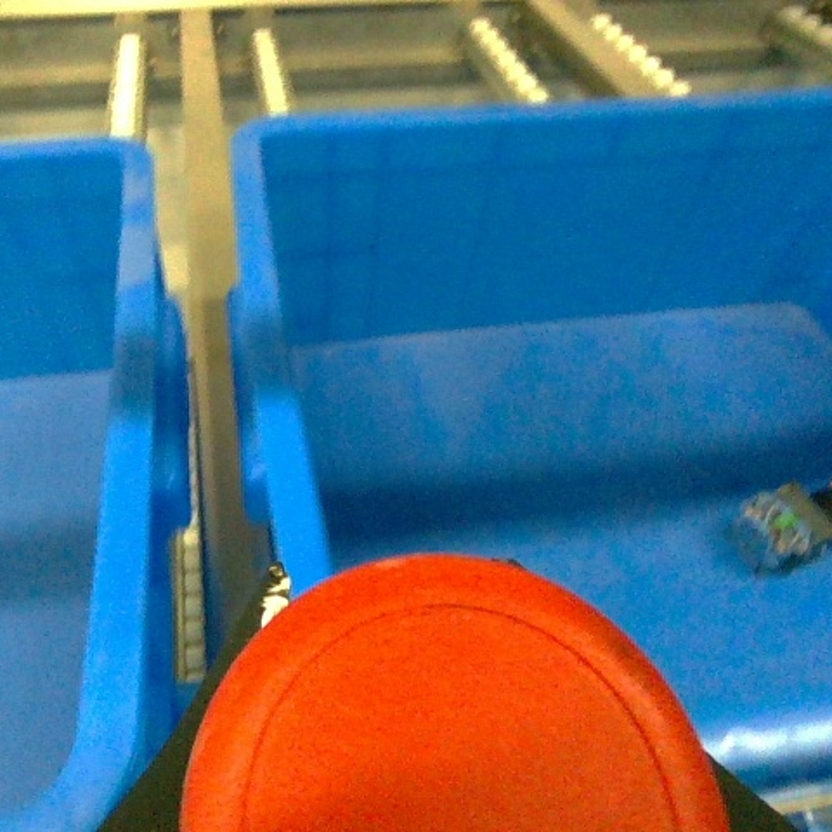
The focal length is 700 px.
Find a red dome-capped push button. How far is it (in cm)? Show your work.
Position in the image: (432, 692)
Opposite edges: (217, 693), (671, 693)
Apparent size = 671 − 217 = 454 px
Physical size ≈ 4.1 cm
Distance = focal length × physical size / apparent size = 700 × 4.1 / 454 = 6.3 cm
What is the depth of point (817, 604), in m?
0.364
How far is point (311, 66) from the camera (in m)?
0.906
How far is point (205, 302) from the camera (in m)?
0.480
